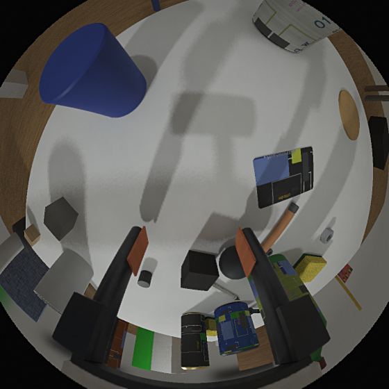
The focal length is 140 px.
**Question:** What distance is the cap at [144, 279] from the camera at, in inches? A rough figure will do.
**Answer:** 6 in

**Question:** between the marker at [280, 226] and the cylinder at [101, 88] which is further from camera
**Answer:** The marker

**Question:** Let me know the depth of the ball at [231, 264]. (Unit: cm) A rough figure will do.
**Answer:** 12 cm

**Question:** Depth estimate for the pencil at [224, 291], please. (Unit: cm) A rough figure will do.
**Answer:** 18 cm

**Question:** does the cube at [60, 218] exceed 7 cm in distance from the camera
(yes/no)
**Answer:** Yes

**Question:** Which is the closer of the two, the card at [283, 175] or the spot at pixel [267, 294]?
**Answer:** The spot at pixel [267, 294]

